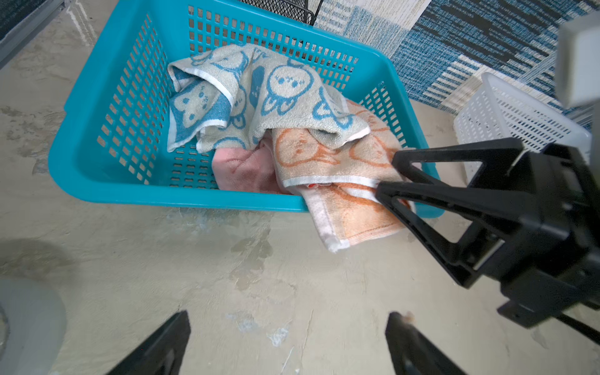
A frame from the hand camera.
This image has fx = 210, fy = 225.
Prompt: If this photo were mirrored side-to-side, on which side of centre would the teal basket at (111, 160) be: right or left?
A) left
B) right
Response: B) right

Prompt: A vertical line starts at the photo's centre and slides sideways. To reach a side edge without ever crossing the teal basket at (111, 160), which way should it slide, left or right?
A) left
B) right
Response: B) right

